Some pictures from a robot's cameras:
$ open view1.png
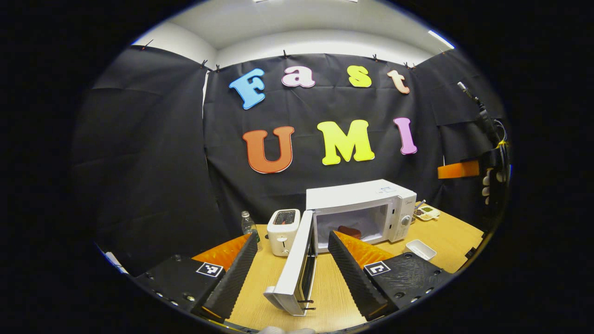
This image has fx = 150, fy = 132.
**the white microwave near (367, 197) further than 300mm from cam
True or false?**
True

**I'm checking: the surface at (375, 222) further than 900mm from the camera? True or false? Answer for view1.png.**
False

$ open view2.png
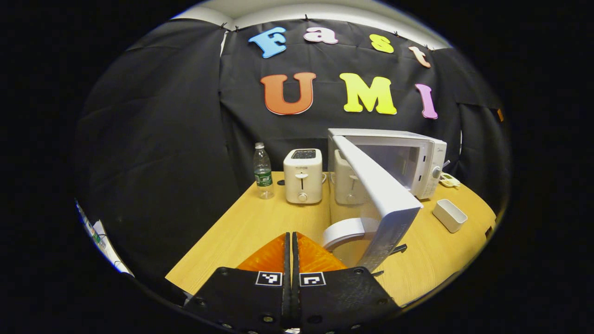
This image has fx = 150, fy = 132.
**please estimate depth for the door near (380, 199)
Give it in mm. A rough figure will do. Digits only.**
89

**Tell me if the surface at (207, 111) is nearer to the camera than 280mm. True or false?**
False

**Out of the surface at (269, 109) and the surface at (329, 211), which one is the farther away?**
surface at (269, 109)

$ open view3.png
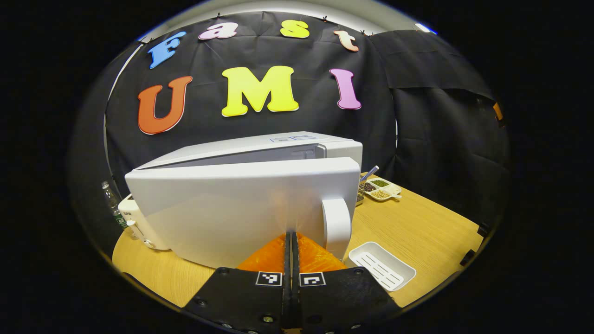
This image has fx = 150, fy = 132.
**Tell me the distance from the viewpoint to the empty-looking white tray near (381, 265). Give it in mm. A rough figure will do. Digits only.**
185

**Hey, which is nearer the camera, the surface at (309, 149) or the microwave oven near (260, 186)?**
microwave oven near (260, 186)

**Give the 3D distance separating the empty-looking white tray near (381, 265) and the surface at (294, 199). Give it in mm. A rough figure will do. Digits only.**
250

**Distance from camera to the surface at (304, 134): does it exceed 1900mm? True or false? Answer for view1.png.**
False

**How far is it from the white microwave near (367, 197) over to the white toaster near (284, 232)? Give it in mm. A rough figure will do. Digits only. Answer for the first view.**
297

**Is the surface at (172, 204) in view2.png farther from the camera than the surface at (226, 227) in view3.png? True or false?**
True

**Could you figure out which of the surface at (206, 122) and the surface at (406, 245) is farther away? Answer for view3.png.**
surface at (206, 122)

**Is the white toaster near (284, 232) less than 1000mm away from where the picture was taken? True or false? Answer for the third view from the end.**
True

